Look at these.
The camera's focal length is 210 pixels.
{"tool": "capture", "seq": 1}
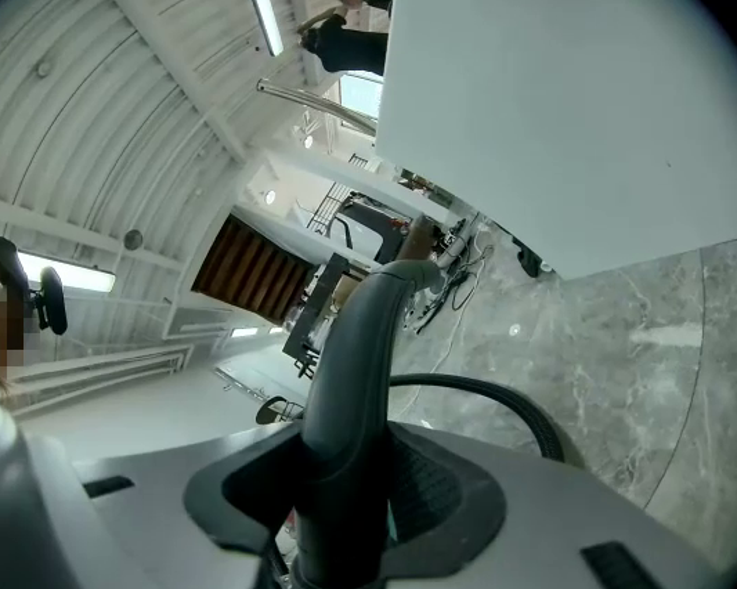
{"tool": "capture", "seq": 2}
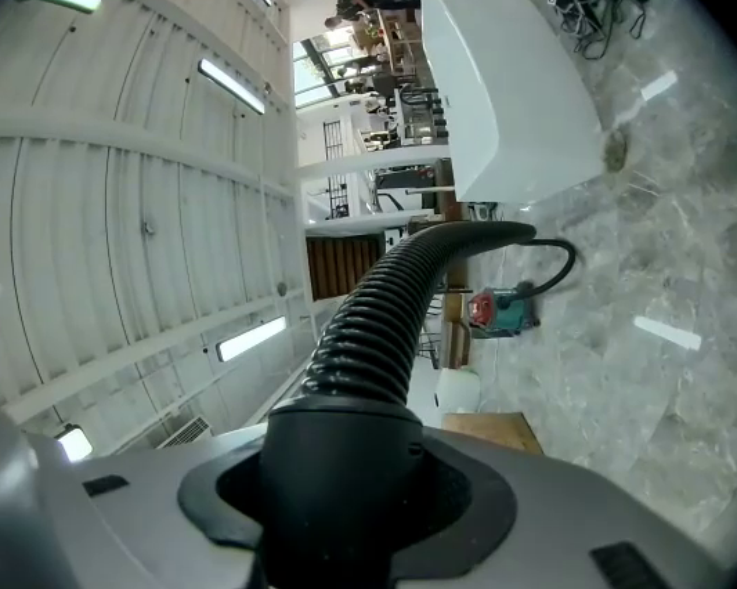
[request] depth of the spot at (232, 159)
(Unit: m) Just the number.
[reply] 2.16
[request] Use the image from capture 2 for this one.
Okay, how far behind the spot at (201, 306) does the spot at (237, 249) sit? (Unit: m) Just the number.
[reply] 0.58
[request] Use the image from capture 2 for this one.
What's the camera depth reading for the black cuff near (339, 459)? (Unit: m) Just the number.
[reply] 0.06
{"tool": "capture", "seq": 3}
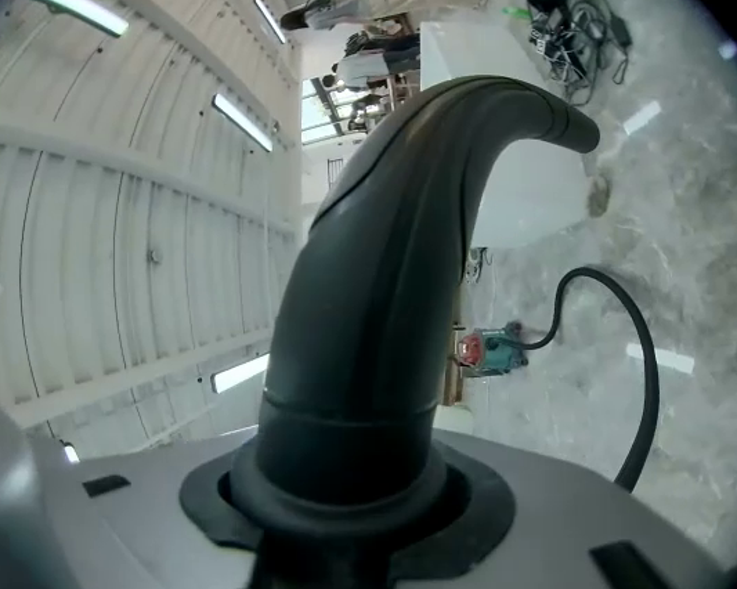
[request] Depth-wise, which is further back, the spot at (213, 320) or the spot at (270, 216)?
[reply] spot at (270, 216)
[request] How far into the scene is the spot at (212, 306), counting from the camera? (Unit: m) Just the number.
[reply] 1.94
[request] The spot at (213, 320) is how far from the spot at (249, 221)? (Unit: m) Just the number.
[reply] 1.51
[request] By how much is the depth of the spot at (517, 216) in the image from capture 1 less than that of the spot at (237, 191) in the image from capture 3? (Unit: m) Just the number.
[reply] 1.99
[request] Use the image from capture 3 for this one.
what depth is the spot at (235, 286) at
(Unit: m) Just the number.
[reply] 2.35
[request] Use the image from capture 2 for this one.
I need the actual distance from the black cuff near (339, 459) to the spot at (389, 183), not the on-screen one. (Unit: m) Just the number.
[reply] 4.05
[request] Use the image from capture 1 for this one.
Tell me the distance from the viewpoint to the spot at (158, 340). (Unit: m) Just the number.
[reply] 2.04
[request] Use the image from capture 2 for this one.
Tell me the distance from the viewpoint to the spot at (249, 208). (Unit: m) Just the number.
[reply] 2.53
